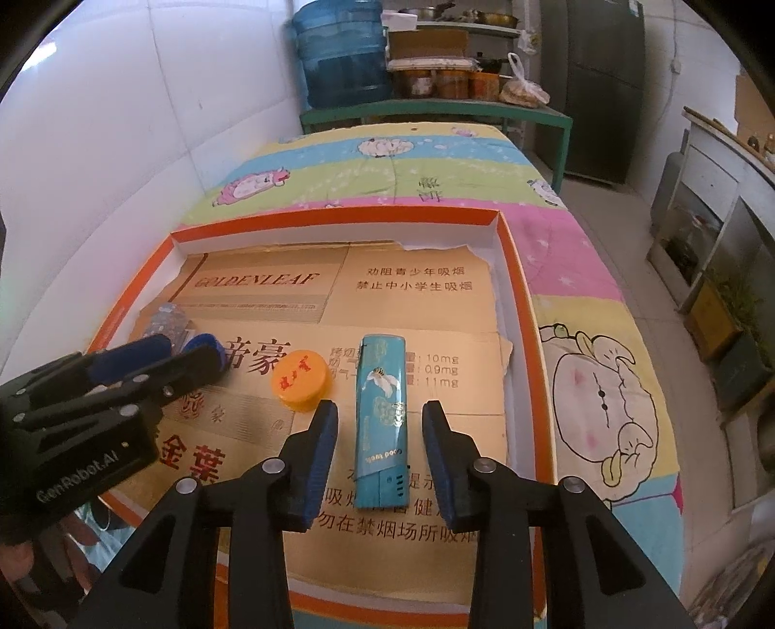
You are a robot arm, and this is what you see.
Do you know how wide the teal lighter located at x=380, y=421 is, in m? About 0.022 metres.
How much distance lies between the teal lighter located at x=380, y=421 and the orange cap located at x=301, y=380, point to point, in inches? They're about 1.7 inches apart.
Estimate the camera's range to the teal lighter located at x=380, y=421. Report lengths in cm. Close to 12.4 centimetres.
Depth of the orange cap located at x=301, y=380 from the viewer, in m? Approximately 0.137 metres.
